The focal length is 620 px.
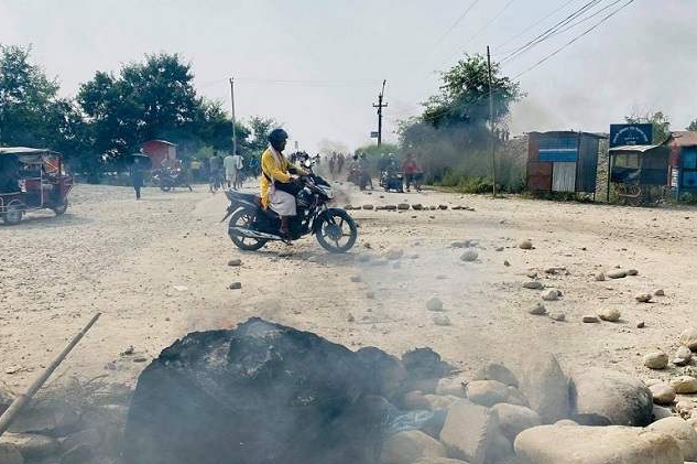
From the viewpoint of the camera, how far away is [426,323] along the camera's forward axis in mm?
5755

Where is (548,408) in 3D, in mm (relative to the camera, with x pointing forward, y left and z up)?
(3634, -1180, -1039)

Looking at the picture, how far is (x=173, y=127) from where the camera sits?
4772 centimetres

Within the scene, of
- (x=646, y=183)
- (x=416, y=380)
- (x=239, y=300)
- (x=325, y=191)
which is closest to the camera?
(x=416, y=380)

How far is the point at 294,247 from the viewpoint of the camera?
10508 mm

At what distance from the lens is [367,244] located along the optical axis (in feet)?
34.5

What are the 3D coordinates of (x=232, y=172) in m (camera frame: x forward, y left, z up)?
(26.13, 4.90, 2.51)

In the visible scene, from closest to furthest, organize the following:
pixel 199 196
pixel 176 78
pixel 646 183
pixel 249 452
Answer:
pixel 249 452 → pixel 646 183 → pixel 199 196 → pixel 176 78

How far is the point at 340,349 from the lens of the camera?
12.0 feet

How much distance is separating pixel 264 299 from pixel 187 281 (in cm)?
148

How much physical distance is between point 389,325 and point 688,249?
7090 mm

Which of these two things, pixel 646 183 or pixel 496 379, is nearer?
pixel 496 379

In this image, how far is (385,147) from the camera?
53.7 metres

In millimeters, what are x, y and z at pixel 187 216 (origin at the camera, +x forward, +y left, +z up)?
(16482, 4317, 410)

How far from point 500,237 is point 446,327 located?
6098mm

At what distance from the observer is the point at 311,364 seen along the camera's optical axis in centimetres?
336

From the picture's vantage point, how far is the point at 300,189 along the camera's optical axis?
960 cm

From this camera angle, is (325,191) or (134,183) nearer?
(325,191)

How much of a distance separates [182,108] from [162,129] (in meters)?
2.49

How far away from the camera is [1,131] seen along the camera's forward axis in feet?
129

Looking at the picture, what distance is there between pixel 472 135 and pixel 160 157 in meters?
22.4

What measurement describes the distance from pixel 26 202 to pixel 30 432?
1392cm
